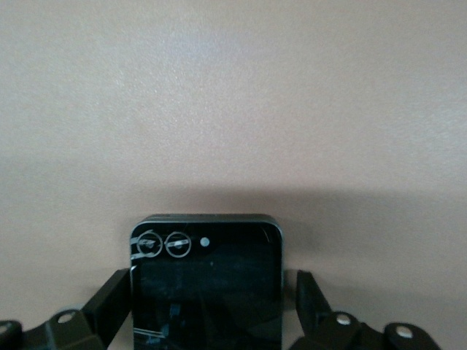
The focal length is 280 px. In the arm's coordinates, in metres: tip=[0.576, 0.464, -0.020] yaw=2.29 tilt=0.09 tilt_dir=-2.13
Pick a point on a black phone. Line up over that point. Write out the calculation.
Black phone: at (208, 276)
Where the gripper would land: (216, 278)
Offset right in the picture ≈ 0.000 m
Offset up in the picture ≈ 0.015 m
Picture right, in the arm's axes = (cos(yaw), sin(yaw)) = (cos(2.29), sin(2.29)) = (-0.659, 0.752)
Picture up, in the arm's axes = (-sin(yaw), cos(yaw)) = (-0.752, -0.659)
Move = offset right × picture right + offset up × picture up = 0.000 × (-0.659, 0.752) + 0.015 × (-0.752, -0.659) = (-0.011, -0.010) m
Goal = tip + move = (0.576, 0.464) + (-0.011, -0.010) = (0.565, 0.454) m
Distance to move = √((-0.011)² + (-0.010)²) = 0.015 m
Lined up before the move (within 0.02 m)? 0.015 < 0.02, so yes
